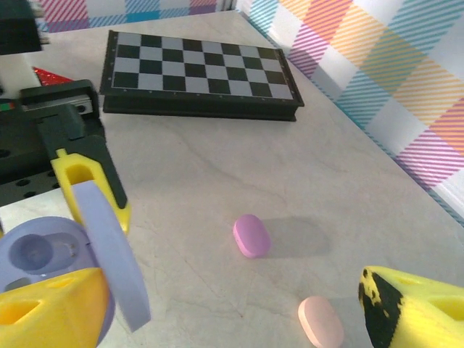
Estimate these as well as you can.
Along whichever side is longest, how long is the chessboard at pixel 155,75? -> A ruler laid along the chessboard at pixel 155,75 would read about 35.2 centimeters.
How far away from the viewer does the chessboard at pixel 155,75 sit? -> The chessboard at pixel 155,75 is at a depth of 49.2 centimeters.
